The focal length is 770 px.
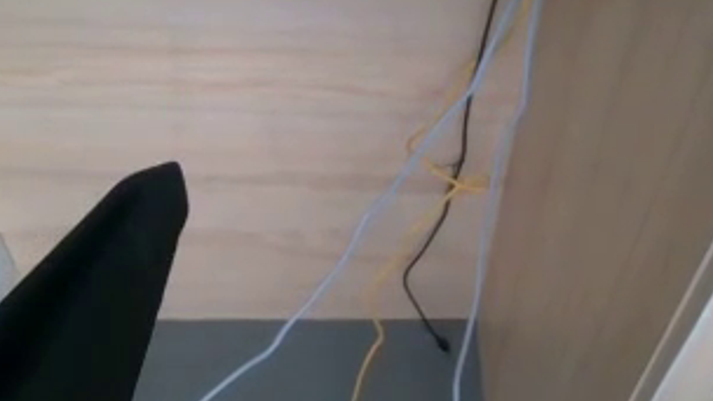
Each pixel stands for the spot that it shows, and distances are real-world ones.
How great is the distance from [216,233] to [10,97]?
29.3 cm

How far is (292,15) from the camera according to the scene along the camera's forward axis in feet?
2.62

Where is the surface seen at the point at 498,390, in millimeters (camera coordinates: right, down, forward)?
(180, 241, 960)

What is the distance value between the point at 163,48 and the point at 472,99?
1.095ft

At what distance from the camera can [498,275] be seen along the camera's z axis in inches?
37.96

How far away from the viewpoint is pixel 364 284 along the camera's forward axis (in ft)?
3.63

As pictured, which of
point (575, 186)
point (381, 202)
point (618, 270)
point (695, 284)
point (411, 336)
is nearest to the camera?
point (695, 284)

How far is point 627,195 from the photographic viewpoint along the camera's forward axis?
527 millimetres

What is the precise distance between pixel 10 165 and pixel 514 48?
607 millimetres

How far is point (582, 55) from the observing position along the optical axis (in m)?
0.63

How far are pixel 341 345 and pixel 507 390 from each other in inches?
11.64

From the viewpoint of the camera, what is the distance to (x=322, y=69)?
843 mm

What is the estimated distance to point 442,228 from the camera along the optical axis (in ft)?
3.30

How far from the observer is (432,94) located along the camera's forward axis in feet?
2.83

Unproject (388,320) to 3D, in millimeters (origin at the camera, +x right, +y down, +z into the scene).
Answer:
(49, 179, 1147)

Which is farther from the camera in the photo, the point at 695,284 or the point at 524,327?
the point at 524,327

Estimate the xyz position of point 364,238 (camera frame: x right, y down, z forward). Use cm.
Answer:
(1.3, 5.1, 103.5)

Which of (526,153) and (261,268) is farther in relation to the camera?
(261,268)

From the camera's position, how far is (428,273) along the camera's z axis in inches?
42.10

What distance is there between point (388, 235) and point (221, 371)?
0.31 meters

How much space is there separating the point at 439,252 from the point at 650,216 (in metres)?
0.56

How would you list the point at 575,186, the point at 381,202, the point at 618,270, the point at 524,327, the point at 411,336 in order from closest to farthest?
the point at 618,270 → the point at 575,186 → the point at 524,327 → the point at 381,202 → the point at 411,336

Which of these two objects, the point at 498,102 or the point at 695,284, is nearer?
the point at 695,284
